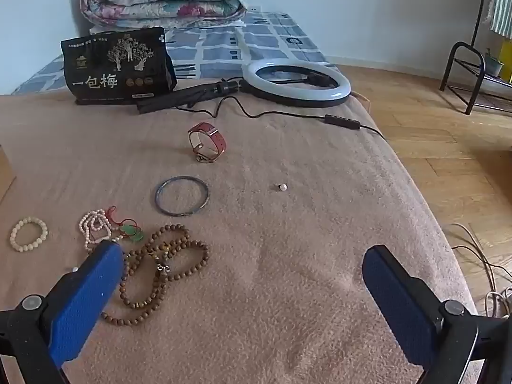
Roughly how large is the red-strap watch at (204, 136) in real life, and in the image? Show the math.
True size ≈ 6.2 cm
Endpoints: (198, 123), (216, 160)
Size in pixels = √((216 - 198)² + (160 - 123)²) = 41 px
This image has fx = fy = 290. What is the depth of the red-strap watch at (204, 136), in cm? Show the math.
Distance = focal length × true size / size in pixels = 290 × 6.2 / 41 = 43.9 cm
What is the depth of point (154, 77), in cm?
53.0
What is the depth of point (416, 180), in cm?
89.4
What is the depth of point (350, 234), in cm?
32.5
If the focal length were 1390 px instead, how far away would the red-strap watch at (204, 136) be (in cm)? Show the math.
Distance = focal length × true size / size in pixels = 1390 × 6.2 / 41 = 210.2 cm
